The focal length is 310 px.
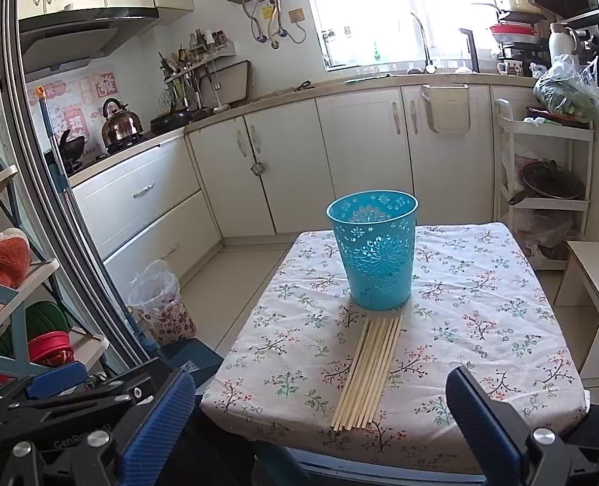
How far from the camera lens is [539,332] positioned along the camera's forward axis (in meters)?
0.325

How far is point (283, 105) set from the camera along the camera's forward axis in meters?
1.326

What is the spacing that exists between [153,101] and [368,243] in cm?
216.3

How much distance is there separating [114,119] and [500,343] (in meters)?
1.836

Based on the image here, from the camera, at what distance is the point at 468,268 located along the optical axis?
503 mm

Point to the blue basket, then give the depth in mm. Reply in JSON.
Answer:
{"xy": [376, 255], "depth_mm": 419}

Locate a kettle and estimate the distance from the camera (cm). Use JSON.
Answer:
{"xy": [120, 123], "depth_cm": 139.7}

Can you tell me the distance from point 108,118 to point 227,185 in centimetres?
80.6

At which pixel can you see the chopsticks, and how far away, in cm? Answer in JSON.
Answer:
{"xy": [367, 375], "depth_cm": 35.6}

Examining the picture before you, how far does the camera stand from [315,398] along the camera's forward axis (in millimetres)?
346

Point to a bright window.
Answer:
[396,1]

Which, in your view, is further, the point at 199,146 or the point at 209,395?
the point at 199,146

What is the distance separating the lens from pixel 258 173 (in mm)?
1536

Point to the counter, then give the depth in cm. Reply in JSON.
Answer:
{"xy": [279, 99], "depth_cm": 131.7}

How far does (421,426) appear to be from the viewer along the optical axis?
0.895 feet

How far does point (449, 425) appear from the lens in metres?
0.262

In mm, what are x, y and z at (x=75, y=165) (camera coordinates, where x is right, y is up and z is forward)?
(-1023, 393, 1129)

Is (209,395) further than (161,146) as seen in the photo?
No

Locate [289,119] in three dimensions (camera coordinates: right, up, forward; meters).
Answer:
(-0.051, 0.567, 1.354)

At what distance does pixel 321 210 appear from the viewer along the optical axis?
153.7cm

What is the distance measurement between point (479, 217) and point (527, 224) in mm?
298

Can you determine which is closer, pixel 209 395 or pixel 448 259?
pixel 209 395
